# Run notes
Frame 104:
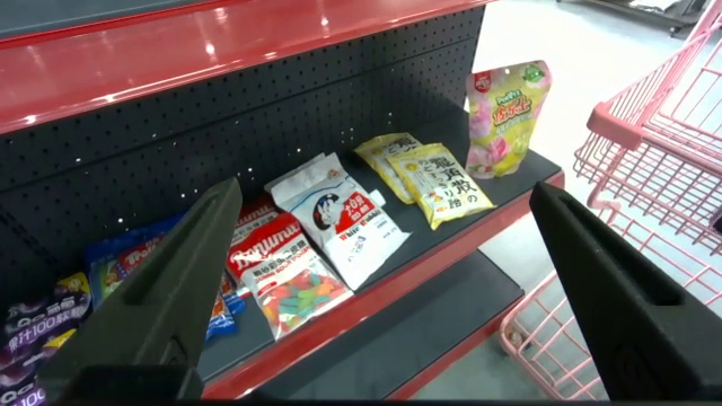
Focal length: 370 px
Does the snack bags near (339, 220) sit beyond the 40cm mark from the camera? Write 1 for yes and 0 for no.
1

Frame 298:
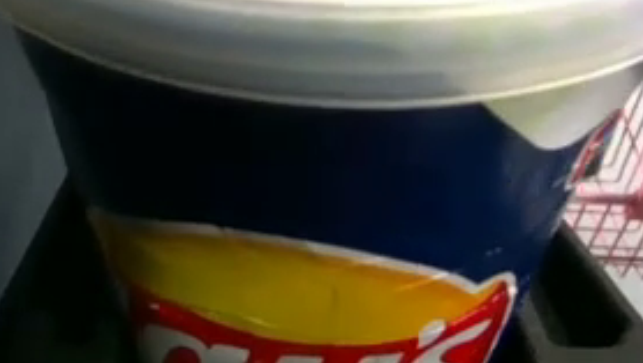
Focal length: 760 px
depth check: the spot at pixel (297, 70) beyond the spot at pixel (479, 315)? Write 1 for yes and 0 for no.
0

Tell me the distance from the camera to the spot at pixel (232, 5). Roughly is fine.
5cm

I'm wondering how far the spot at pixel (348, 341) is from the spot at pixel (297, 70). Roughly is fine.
3cm

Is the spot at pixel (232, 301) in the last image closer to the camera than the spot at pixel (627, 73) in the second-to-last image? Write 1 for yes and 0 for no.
1

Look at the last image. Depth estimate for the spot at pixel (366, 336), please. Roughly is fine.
7cm

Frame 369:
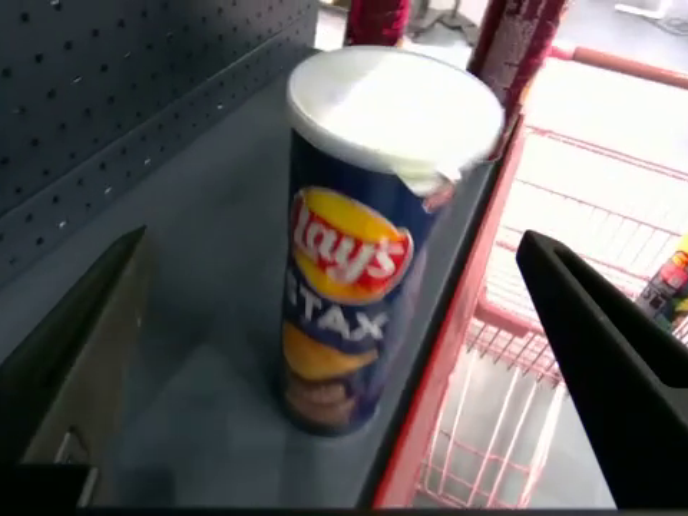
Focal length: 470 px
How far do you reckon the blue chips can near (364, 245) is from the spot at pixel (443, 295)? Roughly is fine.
21cm

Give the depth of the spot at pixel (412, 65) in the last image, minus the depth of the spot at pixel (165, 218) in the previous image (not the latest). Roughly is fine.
11cm

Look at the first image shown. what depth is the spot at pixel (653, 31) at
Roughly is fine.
258cm

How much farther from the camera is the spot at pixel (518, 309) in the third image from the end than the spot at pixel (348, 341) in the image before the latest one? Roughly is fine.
83cm

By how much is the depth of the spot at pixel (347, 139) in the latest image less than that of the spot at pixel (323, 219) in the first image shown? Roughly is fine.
44cm

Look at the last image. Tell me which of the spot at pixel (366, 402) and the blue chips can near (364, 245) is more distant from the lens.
The spot at pixel (366, 402)

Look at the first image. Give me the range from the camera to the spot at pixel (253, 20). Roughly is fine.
23cm

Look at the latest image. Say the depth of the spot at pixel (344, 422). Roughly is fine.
27cm

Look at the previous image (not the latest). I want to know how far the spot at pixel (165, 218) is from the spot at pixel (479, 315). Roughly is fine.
3cm

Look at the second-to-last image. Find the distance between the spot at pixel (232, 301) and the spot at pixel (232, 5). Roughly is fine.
3cm

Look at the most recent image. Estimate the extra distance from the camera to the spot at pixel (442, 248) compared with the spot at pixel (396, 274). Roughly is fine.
22cm

